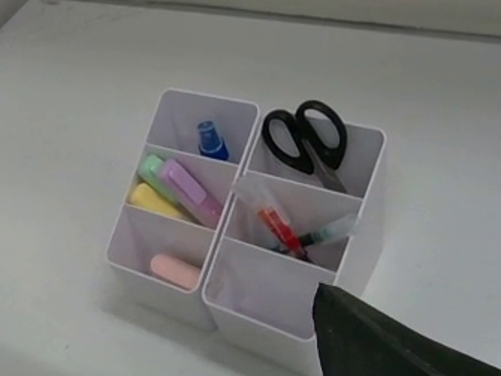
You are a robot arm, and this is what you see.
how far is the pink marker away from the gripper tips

approx. 0.352m

